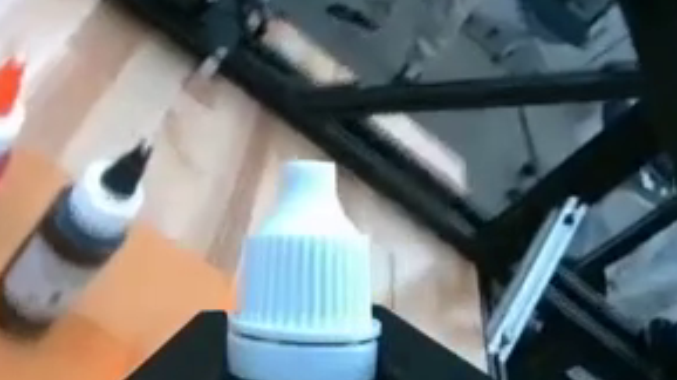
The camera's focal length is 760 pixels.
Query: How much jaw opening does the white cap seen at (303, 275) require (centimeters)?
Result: About 1.5 cm.
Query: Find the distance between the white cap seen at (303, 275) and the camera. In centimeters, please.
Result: The white cap seen at (303, 275) sits about 8.7 cm away.
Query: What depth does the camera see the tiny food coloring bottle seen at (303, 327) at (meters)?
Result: It's roughly 0.085 m from the lens.
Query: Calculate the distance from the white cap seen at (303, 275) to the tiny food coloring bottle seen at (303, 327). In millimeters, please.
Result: My estimate is 6 mm.
